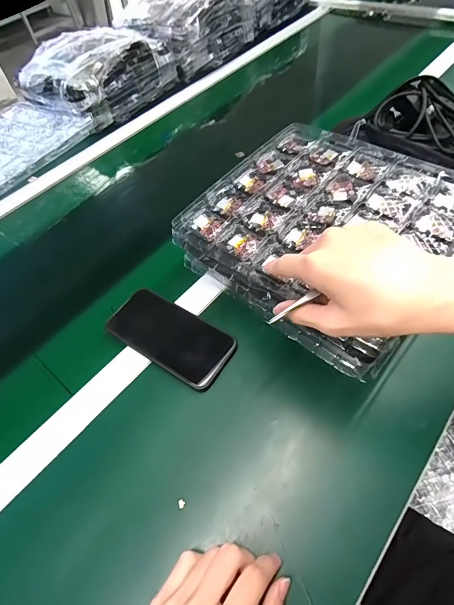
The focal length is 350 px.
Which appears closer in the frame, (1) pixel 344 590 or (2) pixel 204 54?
(1) pixel 344 590

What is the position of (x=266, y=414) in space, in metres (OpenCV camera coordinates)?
(0.043, 0.122, 0.377)

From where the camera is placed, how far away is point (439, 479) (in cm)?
91.0

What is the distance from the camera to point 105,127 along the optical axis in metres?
0.77

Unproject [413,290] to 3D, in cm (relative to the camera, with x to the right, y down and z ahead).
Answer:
(13.5, -0.9, 25.1)

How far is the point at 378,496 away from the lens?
1.082ft

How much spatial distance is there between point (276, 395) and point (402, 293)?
18.7 centimetres

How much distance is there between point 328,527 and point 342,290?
8.71 inches

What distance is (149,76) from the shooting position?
2.622ft

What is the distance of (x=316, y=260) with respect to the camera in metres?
0.27

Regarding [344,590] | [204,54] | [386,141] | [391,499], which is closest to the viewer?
[344,590]

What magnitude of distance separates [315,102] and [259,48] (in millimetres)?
418

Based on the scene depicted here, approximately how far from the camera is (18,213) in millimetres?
685

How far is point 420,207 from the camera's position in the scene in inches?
16.29

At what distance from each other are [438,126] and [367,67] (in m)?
0.84

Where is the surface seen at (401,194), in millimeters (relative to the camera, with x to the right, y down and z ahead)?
(212, -132, 424)

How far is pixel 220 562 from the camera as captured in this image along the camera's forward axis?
0.27 metres

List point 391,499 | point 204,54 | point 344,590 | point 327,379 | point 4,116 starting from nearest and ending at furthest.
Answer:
1. point 344,590
2. point 391,499
3. point 327,379
4. point 4,116
5. point 204,54

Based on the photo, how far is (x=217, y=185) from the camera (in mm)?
471

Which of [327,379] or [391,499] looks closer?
[391,499]

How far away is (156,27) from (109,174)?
0.36 meters

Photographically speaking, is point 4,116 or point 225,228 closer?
point 225,228

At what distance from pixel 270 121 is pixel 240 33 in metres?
0.43
